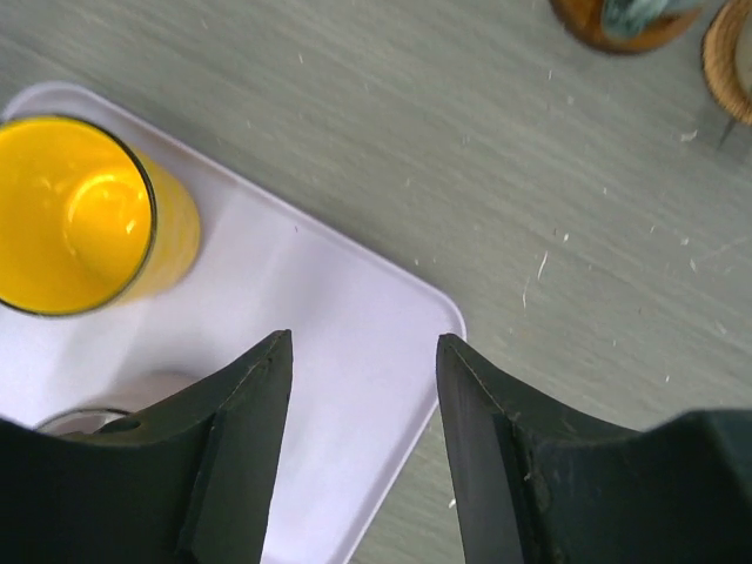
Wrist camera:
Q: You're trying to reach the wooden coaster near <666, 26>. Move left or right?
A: The wooden coaster near <666, 26> lies to the gripper's right.
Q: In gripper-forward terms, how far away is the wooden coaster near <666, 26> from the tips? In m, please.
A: The gripper's remaining advance to be level with the wooden coaster near <666, 26> is 0.235 m.
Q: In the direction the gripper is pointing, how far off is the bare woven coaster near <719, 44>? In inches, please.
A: The gripper's remaining advance to be level with the bare woven coaster near <719, 44> is 9.4 in.
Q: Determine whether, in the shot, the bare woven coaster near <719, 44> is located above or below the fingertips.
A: The bare woven coaster near <719, 44> appears above the fingertips in the shot.
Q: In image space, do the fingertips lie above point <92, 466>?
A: Yes.
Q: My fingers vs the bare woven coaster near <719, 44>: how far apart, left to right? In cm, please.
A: Seen from the wrist camera, the bare woven coaster near <719, 44> is offset from the fingertips by 23.5 cm to the right.
